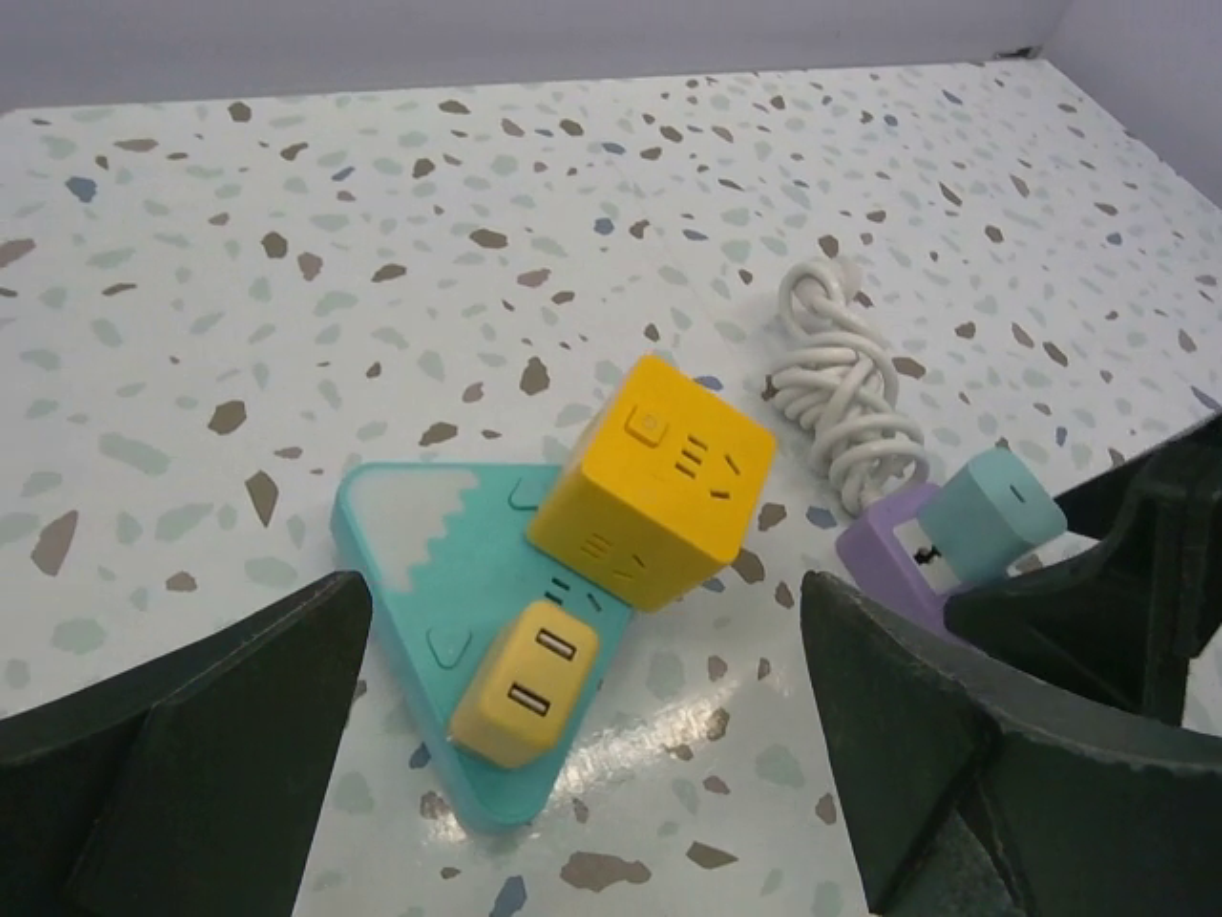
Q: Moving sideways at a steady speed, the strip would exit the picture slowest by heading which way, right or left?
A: left
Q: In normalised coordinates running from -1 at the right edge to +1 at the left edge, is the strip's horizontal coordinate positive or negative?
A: negative
